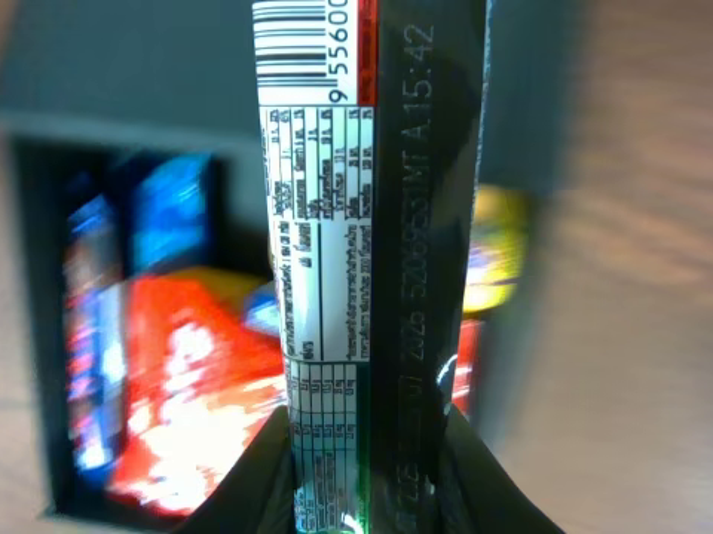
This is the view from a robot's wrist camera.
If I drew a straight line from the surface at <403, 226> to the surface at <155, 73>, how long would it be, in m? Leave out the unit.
0.142
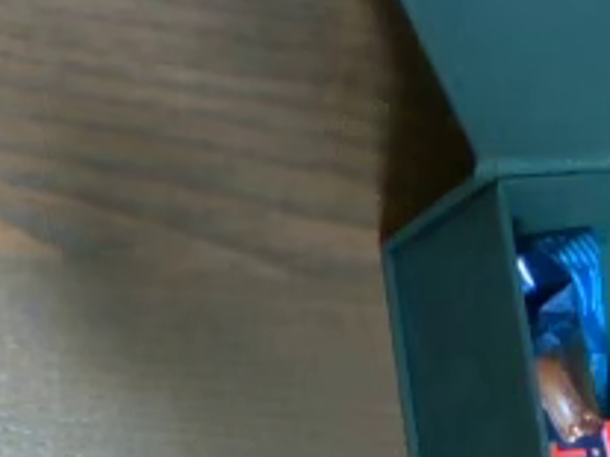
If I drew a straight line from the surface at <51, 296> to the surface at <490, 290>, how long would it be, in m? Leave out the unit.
0.133
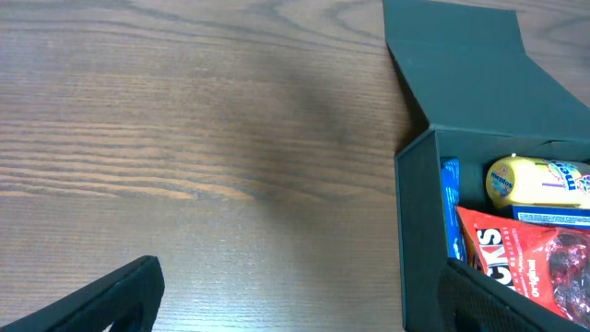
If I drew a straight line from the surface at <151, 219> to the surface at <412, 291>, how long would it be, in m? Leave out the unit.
0.263
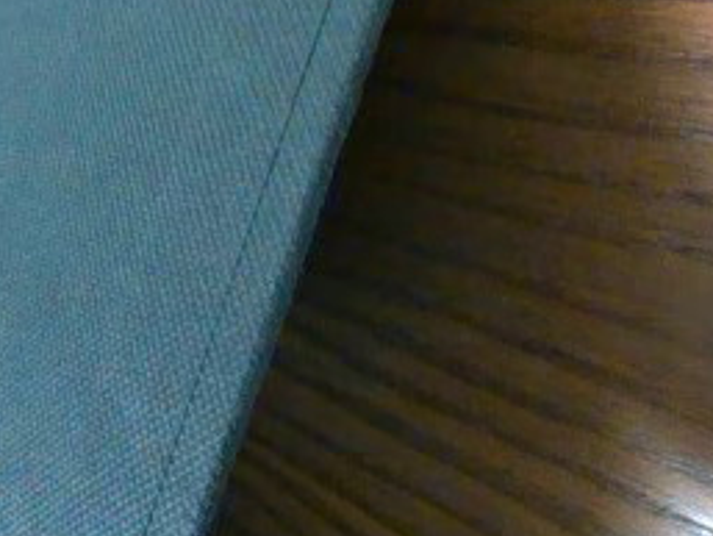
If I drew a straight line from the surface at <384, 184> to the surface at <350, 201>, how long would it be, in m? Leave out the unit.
0.006
